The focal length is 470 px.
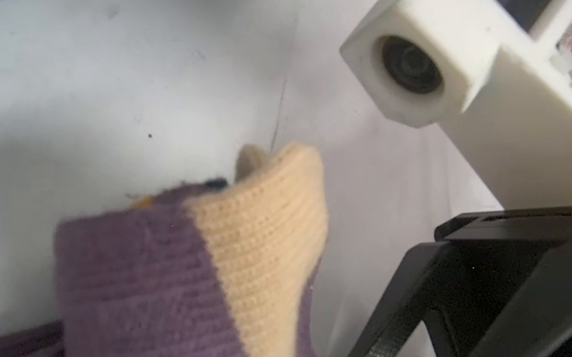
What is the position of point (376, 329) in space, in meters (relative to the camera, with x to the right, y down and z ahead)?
(0.028, 0.044, 0.142)

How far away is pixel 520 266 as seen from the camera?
0.443 feet

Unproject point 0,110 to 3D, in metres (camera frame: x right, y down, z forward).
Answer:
(-0.065, -0.014, 0.109)

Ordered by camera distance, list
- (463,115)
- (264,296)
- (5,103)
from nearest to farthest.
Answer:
(264,296), (5,103), (463,115)

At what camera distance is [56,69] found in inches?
4.89

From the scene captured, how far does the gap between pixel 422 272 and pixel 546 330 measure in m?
0.053

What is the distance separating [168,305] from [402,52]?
94 mm

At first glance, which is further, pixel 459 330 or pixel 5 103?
pixel 459 330

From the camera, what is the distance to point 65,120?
0.394 ft

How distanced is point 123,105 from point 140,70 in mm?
15

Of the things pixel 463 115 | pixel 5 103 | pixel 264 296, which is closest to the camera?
pixel 264 296

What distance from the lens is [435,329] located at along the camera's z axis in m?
0.153

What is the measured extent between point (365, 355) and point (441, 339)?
0.032 metres

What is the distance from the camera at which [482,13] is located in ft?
0.394

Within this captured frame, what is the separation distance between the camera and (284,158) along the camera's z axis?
8.6cm

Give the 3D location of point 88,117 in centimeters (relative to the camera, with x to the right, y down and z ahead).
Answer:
(-5.2, -1.4, 12.5)

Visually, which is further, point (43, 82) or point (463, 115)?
point (463, 115)

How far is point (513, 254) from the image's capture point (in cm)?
13.6

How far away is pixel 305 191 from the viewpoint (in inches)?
3.49

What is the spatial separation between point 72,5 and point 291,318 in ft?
0.341

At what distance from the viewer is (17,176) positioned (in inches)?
4.15

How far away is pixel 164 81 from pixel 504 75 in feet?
0.316

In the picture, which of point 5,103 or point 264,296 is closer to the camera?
point 264,296
